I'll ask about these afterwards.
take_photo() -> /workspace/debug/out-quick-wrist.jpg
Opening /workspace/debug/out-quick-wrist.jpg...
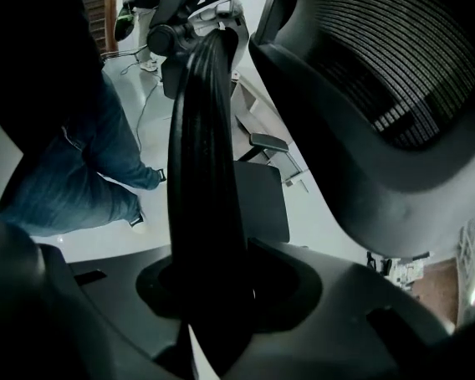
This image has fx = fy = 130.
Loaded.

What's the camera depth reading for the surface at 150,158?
approximately 94.4 cm
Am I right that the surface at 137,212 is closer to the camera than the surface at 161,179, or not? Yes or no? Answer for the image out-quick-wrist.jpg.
yes
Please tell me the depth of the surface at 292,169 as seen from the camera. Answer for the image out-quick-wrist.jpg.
approximately 88.7 cm
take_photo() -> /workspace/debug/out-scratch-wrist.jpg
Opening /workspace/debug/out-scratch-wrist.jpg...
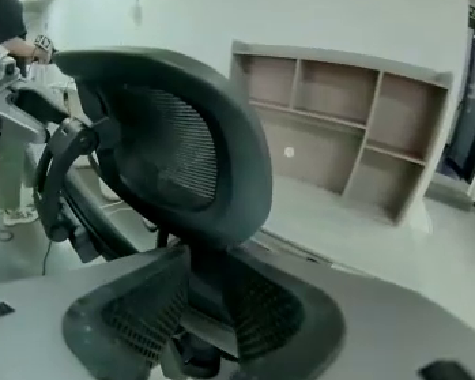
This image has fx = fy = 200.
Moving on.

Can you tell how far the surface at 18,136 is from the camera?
approximately 16.6 cm
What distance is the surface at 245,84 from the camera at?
approximately 95.1 cm
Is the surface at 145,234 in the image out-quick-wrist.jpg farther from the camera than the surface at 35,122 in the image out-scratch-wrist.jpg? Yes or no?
yes
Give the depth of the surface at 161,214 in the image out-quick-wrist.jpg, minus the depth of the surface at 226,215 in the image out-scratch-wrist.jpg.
77.5 cm
